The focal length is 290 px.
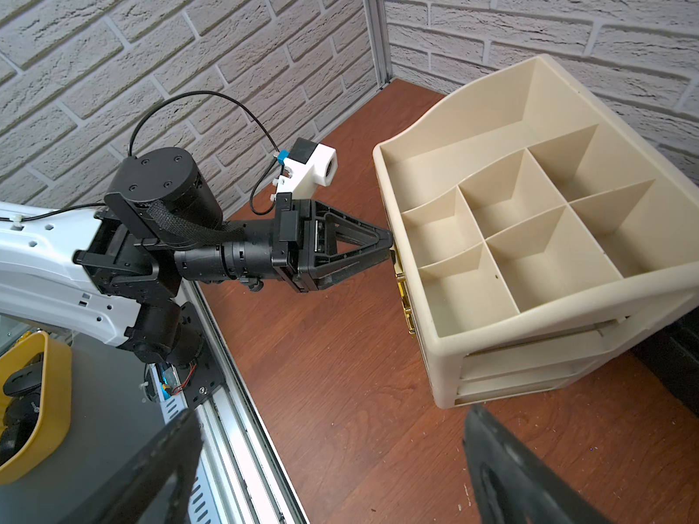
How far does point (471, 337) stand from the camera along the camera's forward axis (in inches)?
7.31

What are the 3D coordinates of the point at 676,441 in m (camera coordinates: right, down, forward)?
(0.343, 0.176, 0.328)

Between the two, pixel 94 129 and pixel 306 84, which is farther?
pixel 306 84

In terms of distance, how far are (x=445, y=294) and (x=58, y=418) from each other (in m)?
0.702

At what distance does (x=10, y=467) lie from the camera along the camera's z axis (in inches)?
18.12

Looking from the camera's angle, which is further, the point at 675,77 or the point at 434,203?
the point at 675,77

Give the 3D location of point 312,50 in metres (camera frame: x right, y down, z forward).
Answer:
(-0.089, -0.470, 0.692)

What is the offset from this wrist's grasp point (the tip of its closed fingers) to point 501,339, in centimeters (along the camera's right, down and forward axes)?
(9.4, -0.7, 8.3)

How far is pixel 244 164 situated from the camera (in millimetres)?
722

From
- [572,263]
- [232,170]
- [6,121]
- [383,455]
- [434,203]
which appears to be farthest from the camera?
[232,170]

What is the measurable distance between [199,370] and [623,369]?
2.007 ft

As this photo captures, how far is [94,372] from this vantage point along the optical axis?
0.573 metres

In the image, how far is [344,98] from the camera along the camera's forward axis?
0.817m

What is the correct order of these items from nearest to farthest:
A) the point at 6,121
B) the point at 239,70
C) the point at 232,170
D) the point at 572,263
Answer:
the point at 572,263 → the point at 6,121 → the point at 239,70 → the point at 232,170

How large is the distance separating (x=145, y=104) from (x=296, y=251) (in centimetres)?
51.0

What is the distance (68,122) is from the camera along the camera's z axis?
478 millimetres

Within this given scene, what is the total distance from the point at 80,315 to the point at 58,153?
317 millimetres

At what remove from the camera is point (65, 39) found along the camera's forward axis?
1.406ft

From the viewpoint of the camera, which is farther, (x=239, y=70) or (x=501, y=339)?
(x=239, y=70)

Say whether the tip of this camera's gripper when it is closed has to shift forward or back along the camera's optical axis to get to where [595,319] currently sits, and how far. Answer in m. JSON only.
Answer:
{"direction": "forward", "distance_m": 0.079}

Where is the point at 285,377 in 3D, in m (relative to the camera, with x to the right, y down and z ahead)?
(-0.106, 0.174, 0.475)

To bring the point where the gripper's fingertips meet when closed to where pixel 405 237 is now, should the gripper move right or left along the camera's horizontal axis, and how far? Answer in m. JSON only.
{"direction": "right", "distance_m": 0.046}

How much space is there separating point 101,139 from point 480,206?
64.5 centimetres

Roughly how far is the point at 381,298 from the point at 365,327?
0.170 feet

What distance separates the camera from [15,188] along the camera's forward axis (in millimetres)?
478

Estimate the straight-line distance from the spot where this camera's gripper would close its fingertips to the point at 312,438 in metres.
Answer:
0.380

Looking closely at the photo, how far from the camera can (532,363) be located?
24.6cm
